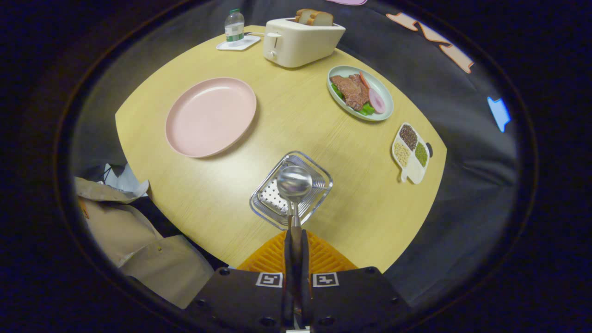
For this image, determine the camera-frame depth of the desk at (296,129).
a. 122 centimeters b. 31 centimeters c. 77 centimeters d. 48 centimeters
b. 31 centimeters

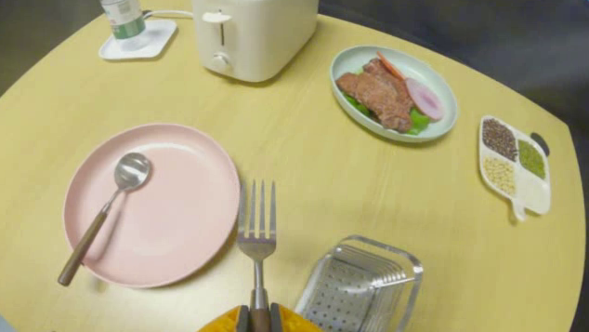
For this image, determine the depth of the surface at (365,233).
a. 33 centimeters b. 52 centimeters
a. 33 centimeters

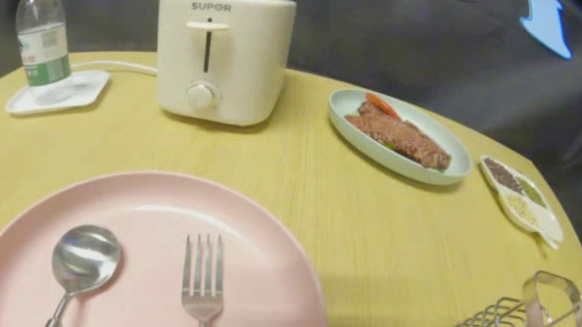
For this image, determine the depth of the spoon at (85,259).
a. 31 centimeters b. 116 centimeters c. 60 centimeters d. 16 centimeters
d. 16 centimeters

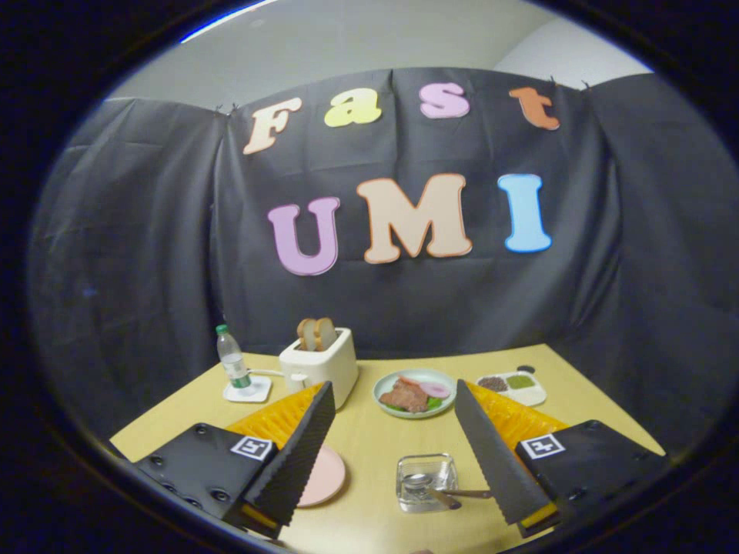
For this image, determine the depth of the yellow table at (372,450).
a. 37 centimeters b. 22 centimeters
a. 37 centimeters

